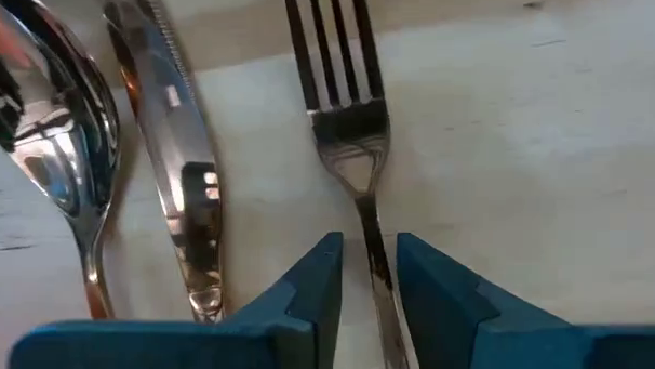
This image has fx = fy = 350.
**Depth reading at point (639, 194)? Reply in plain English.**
Point (639, 194) lies at roughly 10.1 cm from the camera.

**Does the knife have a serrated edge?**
yes

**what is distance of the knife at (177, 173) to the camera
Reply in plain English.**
The camera is separated from the knife at (177, 173) by 10.7 cm.

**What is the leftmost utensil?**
a spoon

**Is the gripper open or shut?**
open

